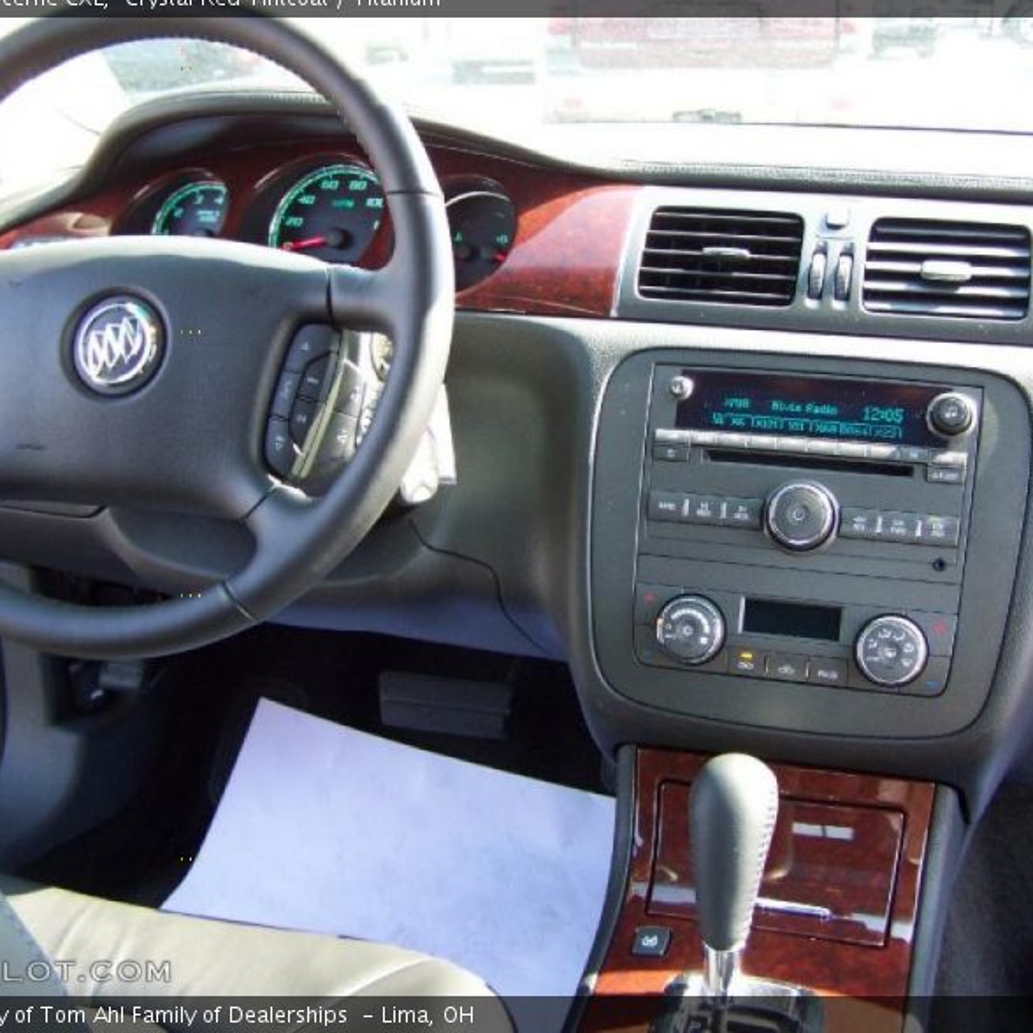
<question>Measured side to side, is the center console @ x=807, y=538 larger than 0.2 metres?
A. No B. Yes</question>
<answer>B</answer>
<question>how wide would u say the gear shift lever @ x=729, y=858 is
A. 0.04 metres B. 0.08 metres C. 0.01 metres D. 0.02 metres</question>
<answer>A</answer>
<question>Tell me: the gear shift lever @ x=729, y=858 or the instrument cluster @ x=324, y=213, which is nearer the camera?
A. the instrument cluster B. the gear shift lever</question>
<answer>B</answer>
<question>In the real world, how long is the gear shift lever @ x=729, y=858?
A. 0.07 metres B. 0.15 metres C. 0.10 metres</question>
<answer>B</answer>
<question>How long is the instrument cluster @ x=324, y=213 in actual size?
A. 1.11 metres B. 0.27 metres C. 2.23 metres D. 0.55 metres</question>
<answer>B</answer>
